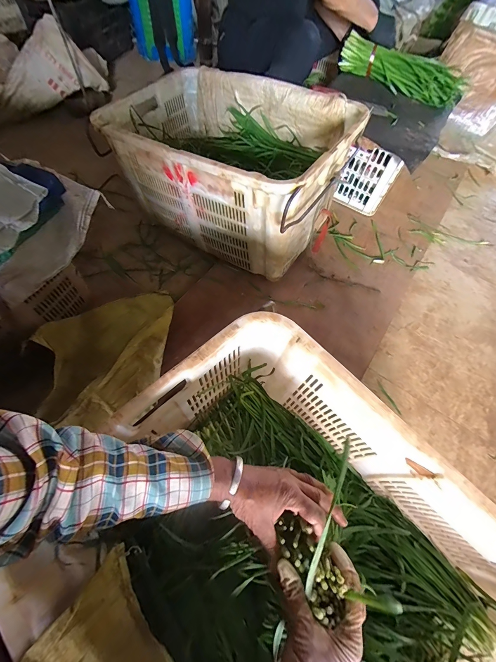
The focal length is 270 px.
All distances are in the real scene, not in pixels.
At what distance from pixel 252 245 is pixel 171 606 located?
782mm

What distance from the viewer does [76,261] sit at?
108.0 cm

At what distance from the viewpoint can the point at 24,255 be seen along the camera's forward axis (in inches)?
21.77

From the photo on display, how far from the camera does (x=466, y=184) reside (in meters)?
1.244

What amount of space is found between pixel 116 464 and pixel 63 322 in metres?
0.627

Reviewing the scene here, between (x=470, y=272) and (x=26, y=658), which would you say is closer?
(x=26, y=658)

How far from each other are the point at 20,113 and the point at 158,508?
1678mm

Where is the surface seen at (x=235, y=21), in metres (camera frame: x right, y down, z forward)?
(-0.043, -1.025, 0.908)

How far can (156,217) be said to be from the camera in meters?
0.978

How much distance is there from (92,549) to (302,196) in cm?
77.8

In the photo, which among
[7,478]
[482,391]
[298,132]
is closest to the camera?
[7,478]

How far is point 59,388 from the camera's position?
2.381 feet

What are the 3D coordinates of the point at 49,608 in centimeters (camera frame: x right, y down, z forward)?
(-21.1, 29.4, 29.0)

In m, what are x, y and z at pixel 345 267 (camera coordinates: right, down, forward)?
(0.347, -0.228, 0.978)

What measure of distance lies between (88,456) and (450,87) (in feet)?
4.746

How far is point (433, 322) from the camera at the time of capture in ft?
2.962

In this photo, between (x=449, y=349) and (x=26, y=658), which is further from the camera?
(x=449, y=349)

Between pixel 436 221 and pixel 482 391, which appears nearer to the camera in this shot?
pixel 482 391

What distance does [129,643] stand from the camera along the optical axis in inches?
13.24

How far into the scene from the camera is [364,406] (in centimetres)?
41.8

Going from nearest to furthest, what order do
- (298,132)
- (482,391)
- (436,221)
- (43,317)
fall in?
(43,317), (482,391), (298,132), (436,221)

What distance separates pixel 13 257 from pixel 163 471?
529 millimetres

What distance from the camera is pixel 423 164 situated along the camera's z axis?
1.295 meters
